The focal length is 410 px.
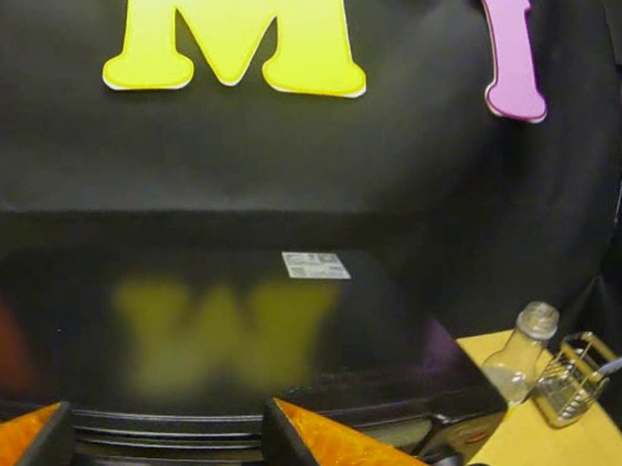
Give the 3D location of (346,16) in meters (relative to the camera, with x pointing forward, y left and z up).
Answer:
(0.474, -0.073, 0.325)

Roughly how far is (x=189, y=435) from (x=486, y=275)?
2.097 feet

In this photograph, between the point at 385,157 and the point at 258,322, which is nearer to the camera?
the point at 258,322

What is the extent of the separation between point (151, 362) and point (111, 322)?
0.046 metres

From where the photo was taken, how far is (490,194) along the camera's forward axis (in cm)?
60.5

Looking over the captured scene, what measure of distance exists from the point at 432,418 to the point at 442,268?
1.594ft

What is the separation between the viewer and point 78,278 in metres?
0.236

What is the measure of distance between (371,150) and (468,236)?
23.3 cm

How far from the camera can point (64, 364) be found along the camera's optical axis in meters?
0.148

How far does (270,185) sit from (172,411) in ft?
1.277

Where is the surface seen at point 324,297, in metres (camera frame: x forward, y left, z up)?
(0.259, -0.010, -0.047)

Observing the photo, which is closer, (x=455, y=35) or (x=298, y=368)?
(x=298, y=368)

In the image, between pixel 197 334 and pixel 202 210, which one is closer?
pixel 197 334

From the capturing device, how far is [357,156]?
52.3cm

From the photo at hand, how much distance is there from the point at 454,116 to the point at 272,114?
274 millimetres

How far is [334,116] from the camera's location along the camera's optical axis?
1.642ft

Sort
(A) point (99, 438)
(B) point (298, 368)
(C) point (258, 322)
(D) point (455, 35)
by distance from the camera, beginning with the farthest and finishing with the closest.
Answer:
(D) point (455, 35) → (C) point (258, 322) → (B) point (298, 368) → (A) point (99, 438)

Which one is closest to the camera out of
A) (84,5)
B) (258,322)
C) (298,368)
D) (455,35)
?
(298,368)

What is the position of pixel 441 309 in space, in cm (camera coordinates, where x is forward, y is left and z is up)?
(64.9, -22.9, -14.0)

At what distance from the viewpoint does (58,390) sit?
0.431 feet

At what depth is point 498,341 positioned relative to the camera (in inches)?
22.02

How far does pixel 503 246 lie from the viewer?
65.0cm

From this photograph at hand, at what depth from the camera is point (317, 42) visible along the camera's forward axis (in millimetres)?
472
